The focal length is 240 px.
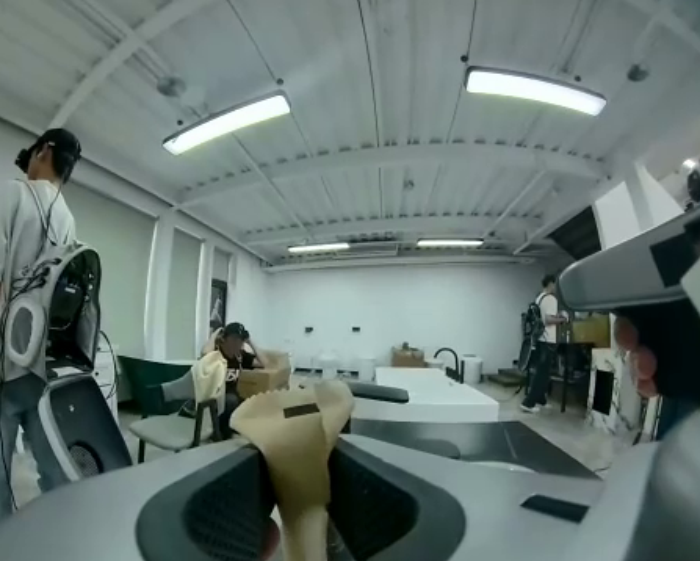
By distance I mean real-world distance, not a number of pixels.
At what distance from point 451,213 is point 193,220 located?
418.3cm

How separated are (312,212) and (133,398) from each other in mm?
3614

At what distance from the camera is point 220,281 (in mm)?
3970

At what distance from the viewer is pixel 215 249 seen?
12.790 ft

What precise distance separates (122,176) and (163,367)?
7.200 ft

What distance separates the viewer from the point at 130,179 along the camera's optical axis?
1933mm

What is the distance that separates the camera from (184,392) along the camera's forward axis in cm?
112.4

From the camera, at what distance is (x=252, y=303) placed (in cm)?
469.3

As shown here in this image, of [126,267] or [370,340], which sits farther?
[370,340]

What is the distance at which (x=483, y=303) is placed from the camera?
4.710m

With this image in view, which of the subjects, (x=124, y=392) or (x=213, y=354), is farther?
(x=124, y=392)

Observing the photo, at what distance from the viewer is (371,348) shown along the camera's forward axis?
477.1 centimetres

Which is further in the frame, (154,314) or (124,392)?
(154,314)

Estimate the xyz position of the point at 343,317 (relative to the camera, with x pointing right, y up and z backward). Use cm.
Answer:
(-12.1, -76.5, -492.3)

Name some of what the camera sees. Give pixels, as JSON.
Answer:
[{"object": "beige toothbrush", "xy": [299, 458]}, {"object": "backpack", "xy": [18, 317]}]

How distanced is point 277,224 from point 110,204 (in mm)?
2664

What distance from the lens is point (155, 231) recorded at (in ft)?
8.563

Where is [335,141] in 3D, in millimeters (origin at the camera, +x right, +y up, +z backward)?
(-101, 1434, -2343)
